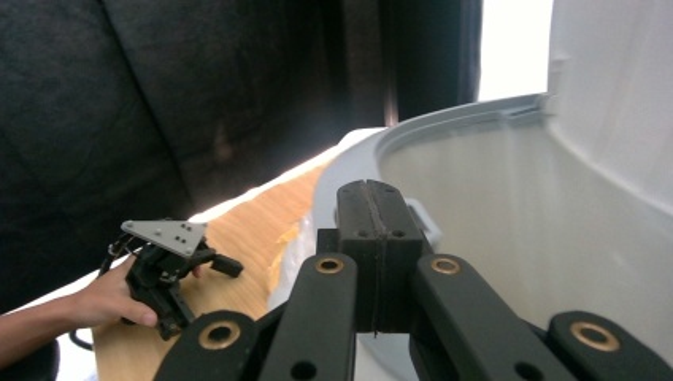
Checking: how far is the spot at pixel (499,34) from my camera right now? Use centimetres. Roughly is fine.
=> 154 cm
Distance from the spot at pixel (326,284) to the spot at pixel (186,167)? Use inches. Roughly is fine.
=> 52 in
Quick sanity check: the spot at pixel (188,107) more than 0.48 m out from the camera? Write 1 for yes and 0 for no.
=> 1
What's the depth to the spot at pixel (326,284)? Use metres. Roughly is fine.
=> 0.07 m
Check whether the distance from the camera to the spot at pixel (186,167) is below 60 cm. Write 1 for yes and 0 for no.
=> 0
